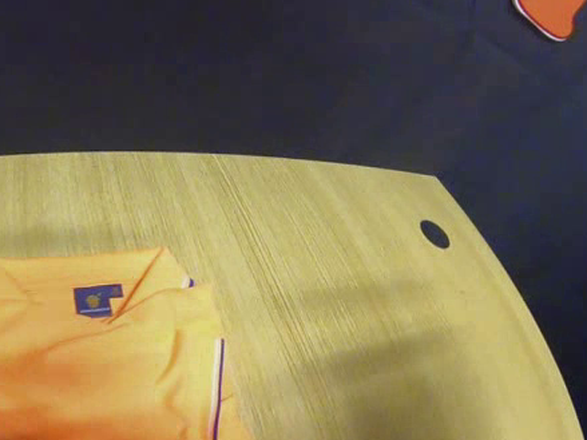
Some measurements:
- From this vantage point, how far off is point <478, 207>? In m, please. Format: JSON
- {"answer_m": 0.807}
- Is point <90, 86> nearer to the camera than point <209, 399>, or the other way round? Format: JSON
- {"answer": "point <209, 399>"}
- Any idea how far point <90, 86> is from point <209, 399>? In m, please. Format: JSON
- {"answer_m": 0.340}
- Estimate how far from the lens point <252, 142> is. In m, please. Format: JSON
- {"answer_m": 0.529}
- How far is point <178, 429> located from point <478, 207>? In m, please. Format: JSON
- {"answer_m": 0.740}
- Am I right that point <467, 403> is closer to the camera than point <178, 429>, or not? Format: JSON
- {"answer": false}
